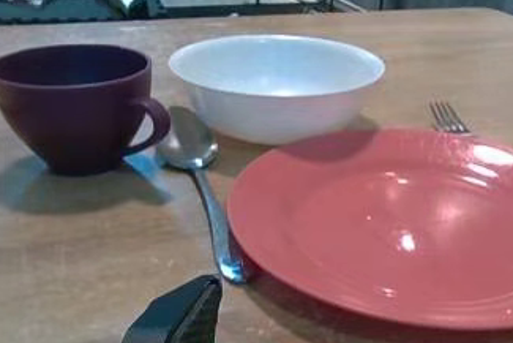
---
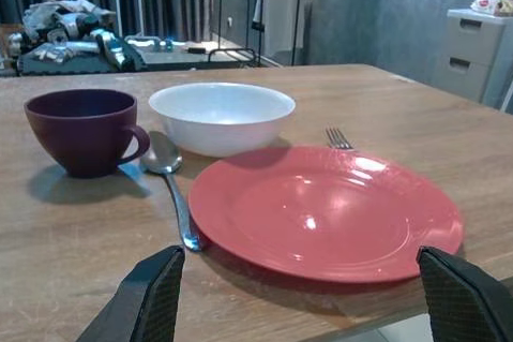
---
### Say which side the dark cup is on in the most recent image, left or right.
left

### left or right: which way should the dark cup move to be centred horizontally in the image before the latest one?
right

